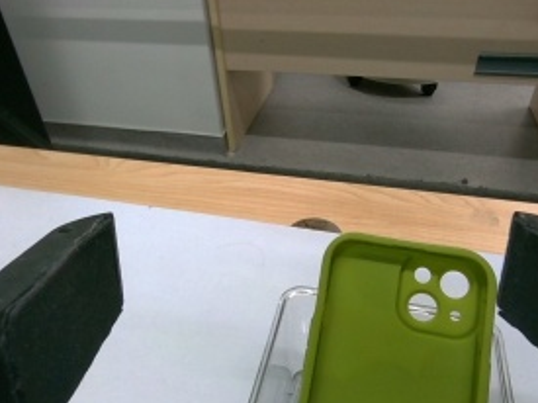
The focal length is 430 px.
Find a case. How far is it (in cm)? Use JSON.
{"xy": [388, 360], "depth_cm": 18.7}
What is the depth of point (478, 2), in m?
1.107
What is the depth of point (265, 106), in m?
1.918
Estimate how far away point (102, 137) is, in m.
1.696
